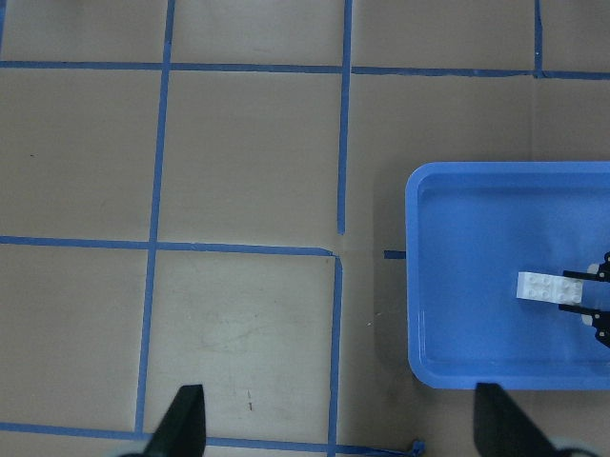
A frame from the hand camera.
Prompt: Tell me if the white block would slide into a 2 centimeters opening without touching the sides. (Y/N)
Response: N

